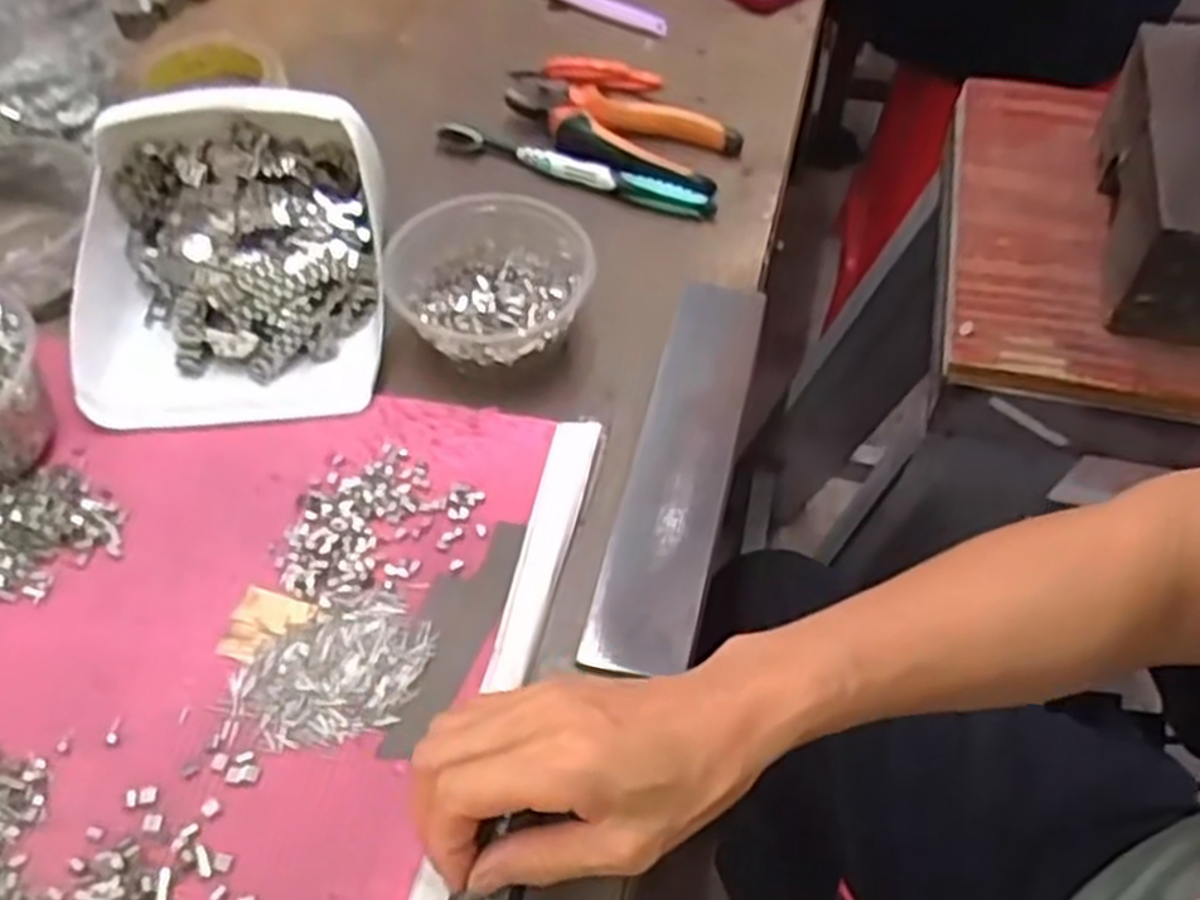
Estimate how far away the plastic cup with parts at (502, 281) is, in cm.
52.9
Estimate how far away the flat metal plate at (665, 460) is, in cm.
50.0
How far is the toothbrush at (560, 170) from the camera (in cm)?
61.5
